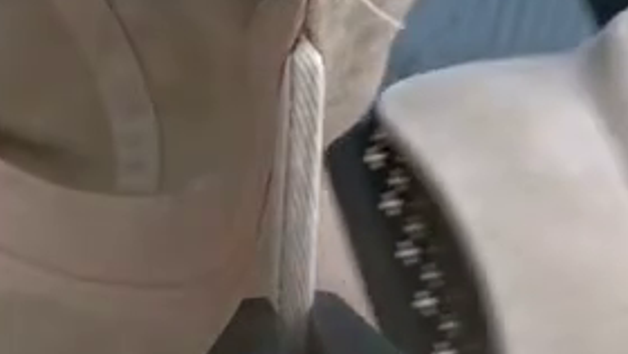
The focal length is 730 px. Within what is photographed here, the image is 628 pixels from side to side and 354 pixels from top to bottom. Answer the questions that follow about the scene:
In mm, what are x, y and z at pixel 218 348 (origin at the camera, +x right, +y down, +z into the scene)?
(-11, 20, 83)

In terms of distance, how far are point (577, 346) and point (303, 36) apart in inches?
5.57

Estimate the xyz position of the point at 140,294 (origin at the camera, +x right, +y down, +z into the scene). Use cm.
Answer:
(-3.7, 2.5, 14.9)

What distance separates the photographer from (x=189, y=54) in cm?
16.1

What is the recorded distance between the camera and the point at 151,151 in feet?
0.542

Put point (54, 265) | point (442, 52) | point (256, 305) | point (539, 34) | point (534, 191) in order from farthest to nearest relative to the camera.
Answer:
point (539, 34) > point (442, 52) > point (534, 191) > point (54, 265) > point (256, 305)

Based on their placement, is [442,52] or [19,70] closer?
[19,70]

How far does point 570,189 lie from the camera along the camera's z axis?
0.235 meters

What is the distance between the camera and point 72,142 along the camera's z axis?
16.7cm

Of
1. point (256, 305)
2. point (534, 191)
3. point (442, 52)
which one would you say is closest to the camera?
point (256, 305)

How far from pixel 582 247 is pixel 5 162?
162 mm

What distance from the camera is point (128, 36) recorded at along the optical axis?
0.539 ft

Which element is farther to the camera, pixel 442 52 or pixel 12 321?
pixel 442 52

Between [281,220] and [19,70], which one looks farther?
[19,70]

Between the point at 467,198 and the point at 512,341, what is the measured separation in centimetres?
4.3

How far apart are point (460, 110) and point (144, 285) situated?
13.4 cm

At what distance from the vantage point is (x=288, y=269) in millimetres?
99

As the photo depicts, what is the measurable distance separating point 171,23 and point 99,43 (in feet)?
0.061

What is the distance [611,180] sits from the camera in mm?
245

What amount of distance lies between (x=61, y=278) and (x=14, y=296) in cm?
1.5

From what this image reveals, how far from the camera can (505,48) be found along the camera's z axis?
33.3 cm

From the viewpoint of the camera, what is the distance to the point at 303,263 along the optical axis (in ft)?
0.324

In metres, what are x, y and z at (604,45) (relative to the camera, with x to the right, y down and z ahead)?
(0.106, -0.048, 0.288)
